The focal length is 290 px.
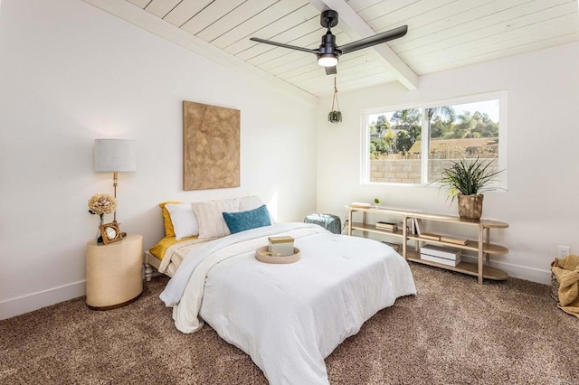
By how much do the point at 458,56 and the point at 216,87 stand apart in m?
2.87

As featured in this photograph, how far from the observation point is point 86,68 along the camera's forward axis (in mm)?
2641

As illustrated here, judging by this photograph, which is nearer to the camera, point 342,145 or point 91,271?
point 91,271

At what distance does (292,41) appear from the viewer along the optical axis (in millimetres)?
3135

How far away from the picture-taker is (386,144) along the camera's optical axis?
4.36 m

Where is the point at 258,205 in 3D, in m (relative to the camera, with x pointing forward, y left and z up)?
(3.67, 0.40, -0.17)

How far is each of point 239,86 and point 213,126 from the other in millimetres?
722

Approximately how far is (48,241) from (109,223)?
0.52m

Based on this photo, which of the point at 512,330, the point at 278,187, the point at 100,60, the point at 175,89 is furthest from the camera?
the point at 278,187

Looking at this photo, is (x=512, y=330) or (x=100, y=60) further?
(x=100, y=60)

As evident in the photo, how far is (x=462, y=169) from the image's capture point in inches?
130

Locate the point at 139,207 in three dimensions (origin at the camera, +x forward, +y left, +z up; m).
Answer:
(3.05, 1.59, -0.16)

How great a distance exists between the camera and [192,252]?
8.16ft

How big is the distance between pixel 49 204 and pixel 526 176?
4729 mm

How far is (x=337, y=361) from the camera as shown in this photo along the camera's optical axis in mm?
1821

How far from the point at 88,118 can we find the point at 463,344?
3613 millimetres

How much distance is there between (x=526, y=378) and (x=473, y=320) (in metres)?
0.66

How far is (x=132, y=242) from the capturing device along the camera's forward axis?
101 inches

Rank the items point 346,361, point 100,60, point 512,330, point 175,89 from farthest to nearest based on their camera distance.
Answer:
1. point 175,89
2. point 100,60
3. point 512,330
4. point 346,361

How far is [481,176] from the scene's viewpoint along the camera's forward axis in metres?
3.46

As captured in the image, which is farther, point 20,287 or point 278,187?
point 278,187

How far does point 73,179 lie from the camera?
2.61 metres

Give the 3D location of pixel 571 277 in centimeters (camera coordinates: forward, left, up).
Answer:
(245, -240, -73)
